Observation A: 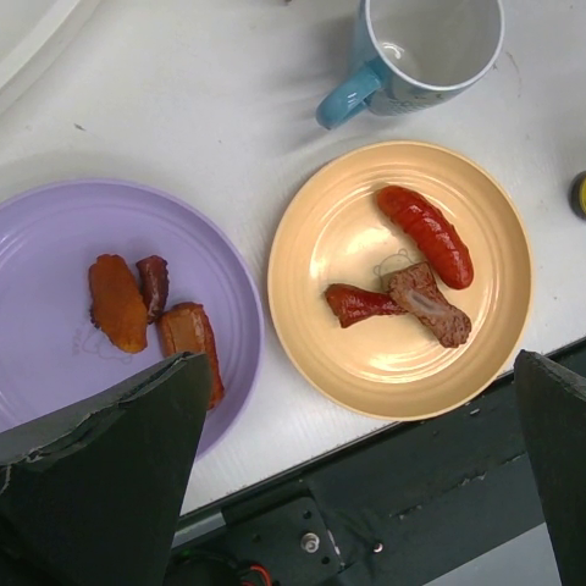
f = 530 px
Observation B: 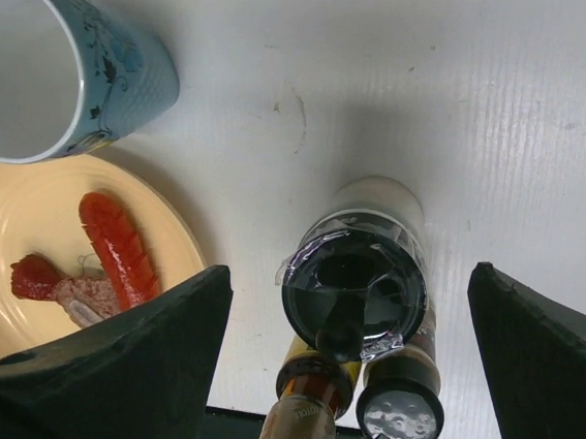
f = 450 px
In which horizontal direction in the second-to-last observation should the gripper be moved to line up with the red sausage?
right
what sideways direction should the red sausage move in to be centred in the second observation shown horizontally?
right
